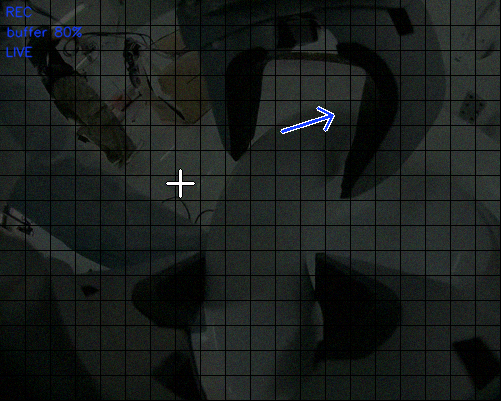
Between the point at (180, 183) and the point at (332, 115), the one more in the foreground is the point at (332, 115).
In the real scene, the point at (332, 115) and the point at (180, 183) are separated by 91 cm, point to point.
